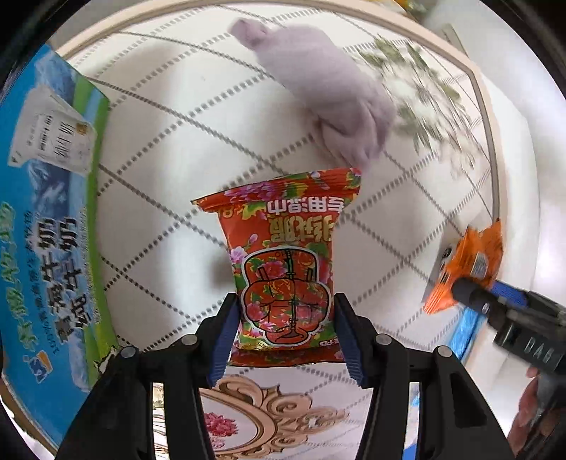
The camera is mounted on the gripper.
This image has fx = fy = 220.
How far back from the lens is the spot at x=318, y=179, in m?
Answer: 0.093 m.
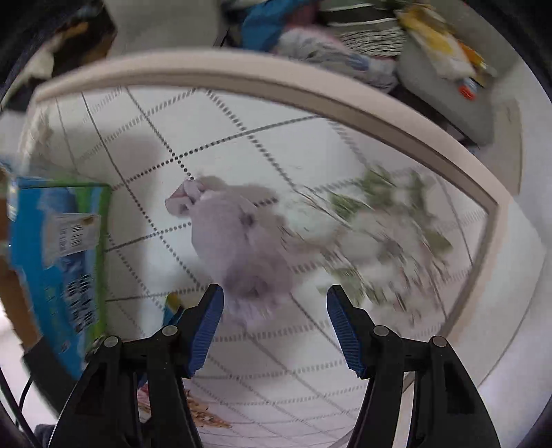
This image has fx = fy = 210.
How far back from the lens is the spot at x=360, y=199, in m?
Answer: 0.157 m.
